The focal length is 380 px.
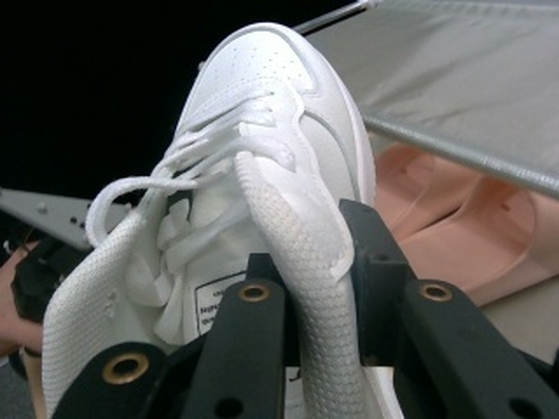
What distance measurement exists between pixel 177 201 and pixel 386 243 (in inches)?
2.75

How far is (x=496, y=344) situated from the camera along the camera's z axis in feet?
0.191

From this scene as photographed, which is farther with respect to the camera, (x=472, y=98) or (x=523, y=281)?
(x=523, y=281)

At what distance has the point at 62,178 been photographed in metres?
0.922

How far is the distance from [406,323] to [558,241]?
0.336 meters

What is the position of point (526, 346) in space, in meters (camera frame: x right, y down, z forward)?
(0.202, 0.112, 0.302)

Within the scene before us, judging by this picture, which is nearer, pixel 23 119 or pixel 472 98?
pixel 472 98

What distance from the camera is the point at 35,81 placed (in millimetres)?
809

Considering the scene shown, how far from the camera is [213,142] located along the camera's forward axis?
0.415ft

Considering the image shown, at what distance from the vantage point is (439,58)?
0.329 metres

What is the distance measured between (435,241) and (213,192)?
0.301 m

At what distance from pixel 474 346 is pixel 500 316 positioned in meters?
0.322

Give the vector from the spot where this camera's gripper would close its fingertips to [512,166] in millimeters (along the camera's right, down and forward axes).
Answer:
(111, -29, 84)

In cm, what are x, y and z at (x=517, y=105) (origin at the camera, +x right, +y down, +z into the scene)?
(16.3, -7.1, 25.3)

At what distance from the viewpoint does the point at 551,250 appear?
324mm

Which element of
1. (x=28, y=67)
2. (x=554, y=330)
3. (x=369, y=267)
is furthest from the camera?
(x=28, y=67)

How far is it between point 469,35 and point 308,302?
1.228 ft

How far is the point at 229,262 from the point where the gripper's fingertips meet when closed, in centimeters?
2.9

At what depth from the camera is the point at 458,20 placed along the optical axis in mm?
389

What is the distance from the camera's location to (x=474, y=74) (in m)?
0.297

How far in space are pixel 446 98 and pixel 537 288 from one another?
201mm

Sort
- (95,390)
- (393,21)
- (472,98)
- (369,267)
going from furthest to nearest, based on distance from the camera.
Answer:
(393,21) → (472,98) → (369,267) → (95,390)

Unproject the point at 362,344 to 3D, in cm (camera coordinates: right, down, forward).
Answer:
(1.7, 2.8, 7.8)

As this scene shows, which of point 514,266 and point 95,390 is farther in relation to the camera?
point 514,266

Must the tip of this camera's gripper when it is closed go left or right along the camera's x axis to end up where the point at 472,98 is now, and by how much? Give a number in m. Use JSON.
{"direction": "right", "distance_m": 0.128}

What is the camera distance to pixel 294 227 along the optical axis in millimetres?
81

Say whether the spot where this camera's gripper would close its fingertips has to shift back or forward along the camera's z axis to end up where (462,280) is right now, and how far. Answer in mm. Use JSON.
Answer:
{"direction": "forward", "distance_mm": 214}
